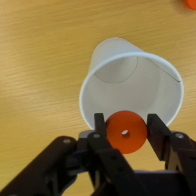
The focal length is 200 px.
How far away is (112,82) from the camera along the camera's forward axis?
277 mm

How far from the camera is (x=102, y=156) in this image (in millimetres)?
97

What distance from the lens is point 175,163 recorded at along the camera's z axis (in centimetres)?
10.5

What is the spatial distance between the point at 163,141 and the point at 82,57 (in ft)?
0.539

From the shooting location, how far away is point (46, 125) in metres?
0.314

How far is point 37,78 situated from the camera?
272 millimetres

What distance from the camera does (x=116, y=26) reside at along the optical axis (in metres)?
0.244

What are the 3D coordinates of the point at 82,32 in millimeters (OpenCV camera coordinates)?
(-19, -80, 245)

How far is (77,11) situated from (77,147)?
0.172 metres

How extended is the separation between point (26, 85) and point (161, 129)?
0.202 m

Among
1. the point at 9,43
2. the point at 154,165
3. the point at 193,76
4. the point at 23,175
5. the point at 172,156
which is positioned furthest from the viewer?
the point at 154,165

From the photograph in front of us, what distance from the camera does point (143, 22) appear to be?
24.4 cm

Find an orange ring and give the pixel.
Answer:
(127,141)

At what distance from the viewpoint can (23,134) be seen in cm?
32.2

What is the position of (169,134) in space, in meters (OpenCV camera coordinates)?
(0.045, 0.024, 0.130)

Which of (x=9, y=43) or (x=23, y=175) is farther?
(x=9, y=43)

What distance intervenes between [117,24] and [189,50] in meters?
0.102

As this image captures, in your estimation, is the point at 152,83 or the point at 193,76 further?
the point at 193,76
